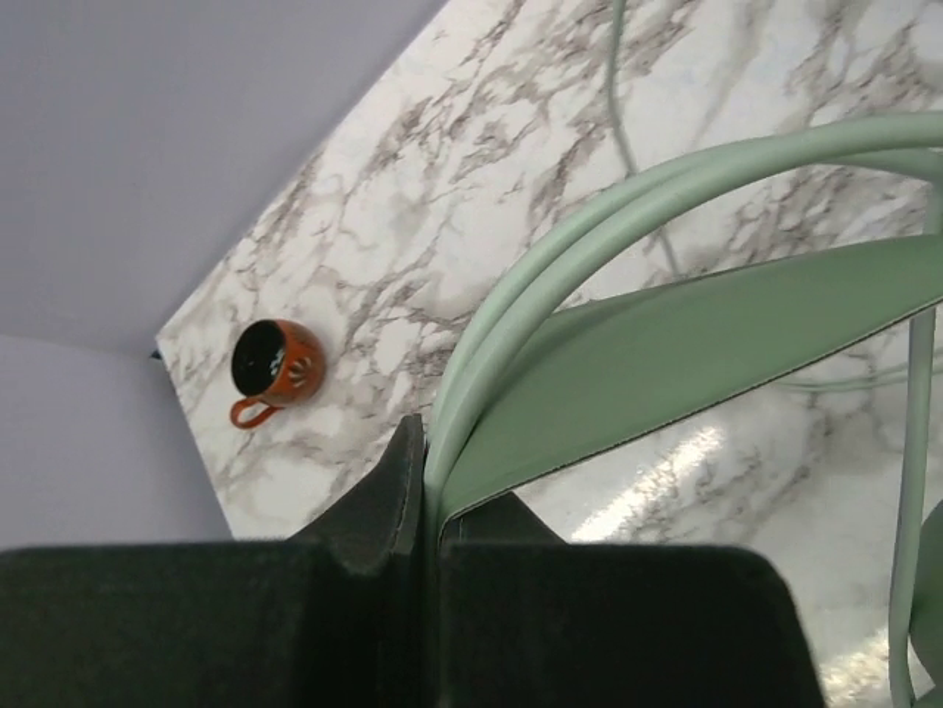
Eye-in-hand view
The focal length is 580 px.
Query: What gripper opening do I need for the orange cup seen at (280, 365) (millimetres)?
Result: 85
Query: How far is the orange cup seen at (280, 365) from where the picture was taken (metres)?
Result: 0.510
